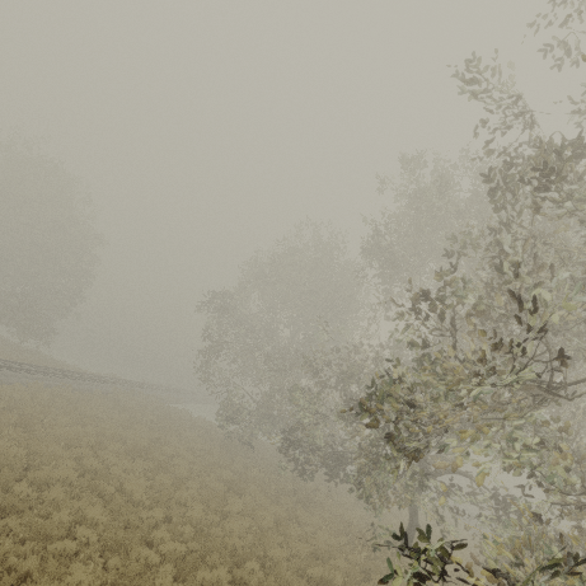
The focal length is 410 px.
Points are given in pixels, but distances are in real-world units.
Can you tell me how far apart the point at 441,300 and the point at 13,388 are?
69.6 ft

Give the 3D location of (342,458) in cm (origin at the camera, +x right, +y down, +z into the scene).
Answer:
(238, 787, 1847)

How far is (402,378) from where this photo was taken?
6.37m

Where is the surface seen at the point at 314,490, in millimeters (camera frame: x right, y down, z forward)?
(1200, 10651, 20920)

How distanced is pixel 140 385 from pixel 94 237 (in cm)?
1485

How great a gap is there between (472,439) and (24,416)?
17.1 meters

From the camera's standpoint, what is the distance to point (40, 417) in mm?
17030

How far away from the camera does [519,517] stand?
41.1ft

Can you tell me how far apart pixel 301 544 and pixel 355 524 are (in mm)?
7188

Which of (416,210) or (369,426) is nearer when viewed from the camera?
(369,426)

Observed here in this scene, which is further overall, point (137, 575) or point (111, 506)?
point (111, 506)

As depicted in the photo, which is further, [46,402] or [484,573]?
[46,402]

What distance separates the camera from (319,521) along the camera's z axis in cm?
1581

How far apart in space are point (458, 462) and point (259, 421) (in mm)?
22469

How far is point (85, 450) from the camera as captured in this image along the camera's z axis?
1369cm

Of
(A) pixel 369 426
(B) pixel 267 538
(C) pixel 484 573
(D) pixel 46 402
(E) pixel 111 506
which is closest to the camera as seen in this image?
(C) pixel 484 573

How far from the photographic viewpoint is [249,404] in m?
28.7

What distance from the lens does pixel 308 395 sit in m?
17.6

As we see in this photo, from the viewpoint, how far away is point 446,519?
30.0 metres

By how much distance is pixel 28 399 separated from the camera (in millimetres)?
18739

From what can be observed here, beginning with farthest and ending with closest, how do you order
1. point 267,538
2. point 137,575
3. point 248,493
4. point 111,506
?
1. point 248,493
2. point 267,538
3. point 111,506
4. point 137,575

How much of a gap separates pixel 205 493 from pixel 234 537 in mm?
4370
